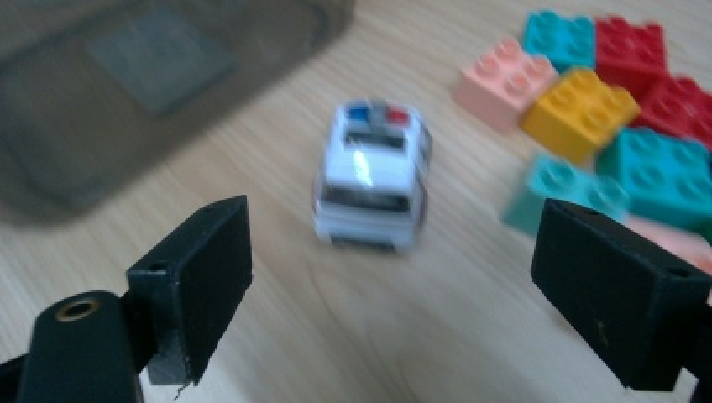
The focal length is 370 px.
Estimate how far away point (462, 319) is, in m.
0.131
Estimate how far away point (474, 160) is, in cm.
16.4
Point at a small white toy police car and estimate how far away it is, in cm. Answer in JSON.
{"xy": [373, 175], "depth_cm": 11.7}
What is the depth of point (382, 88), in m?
0.185
